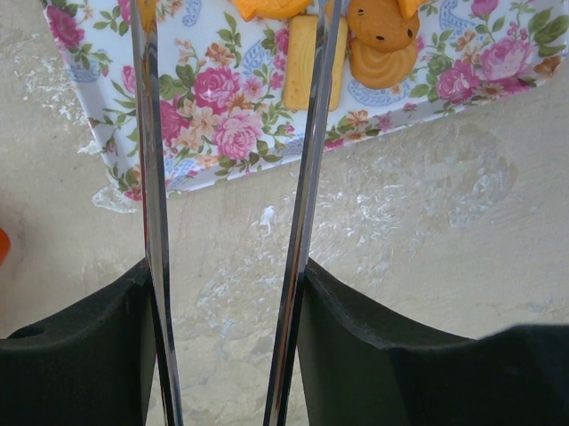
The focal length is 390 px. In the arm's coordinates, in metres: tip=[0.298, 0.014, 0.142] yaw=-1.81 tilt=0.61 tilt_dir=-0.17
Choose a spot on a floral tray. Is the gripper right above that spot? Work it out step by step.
Floral tray: pixel (492, 42)
Spot straight below the gripper: (238, 188)
Error right in the image ≈ 0.160 m
Error up in the image ≈ 0.097 m
Image right, in the arm's axes = (cos(yaw), sin(yaw)) = (cos(-1.81), sin(-1.81)) = (-0.237, -0.972)
Image up, in the arm's axes = (-sin(yaw), cos(yaw)) = (0.972, -0.237)
Move = error right × image right + error up × image up = 0.160 × (-0.237, -0.972) + 0.097 × (0.972, -0.237) = (0.056, -0.179) m
New position = tip + move = (0.298, 0.014) + (0.056, -0.179) = (0.354, -0.165) m
Distance to move = √(0.056² + (-0.179)²) = 0.188 m
Lined up (within 0.02 m)? 0.188 ≥ 0.02, so no
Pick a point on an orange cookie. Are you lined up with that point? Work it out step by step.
Orange cookie: pixel (380, 68)
Spot straight below the gripper: (238, 188)
Error right in the image ≈ 0.087 m
Error up in the image ≈ 0.079 m
Image right, in the arm's axes = (cos(yaw), sin(yaw)) = (cos(-1.81), sin(-1.81)) = (-0.237, -0.972)
Image up, in the arm's axes = (-sin(yaw), cos(yaw)) = (0.972, -0.237)
Move = error right × image right + error up × image up = 0.087 × (-0.237, -0.972) + 0.079 × (0.972, -0.237) = (0.056, -0.103) m
New position = tip + move = (0.298, 0.014) + (0.056, -0.103) = (0.354, -0.089) m
Distance to move = √(0.056² + (-0.103)²) = 0.117 m
Lined up (within 0.02 m)? 0.117 ≥ 0.02, so no
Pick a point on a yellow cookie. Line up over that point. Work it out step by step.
Yellow cookie: pixel (300, 51)
Spot straight below the gripper: (238, 188)
Error right in the image ≈ 0.038 m
Error up in the image ≈ 0.090 m
Image right, in the arm's axes = (cos(yaw), sin(yaw)) = (cos(-1.81), sin(-1.81)) = (-0.237, -0.972)
Image up, in the arm's axes = (-sin(yaw), cos(yaw)) = (0.972, -0.237)
Move = error right × image right + error up × image up = 0.038 × (-0.237, -0.972) + 0.090 × (0.972, -0.237) = (0.078, -0.058) m
New position = tip + move = (0.298, 0.014) + (0.078, -0.058) = (0.376, -0.044) m
Distance to move = √(0.078² + (-0.058)²) = 0.097 m
Lined up before the move (within 0.02 m)? 0.097 ≥ 0.02, so no
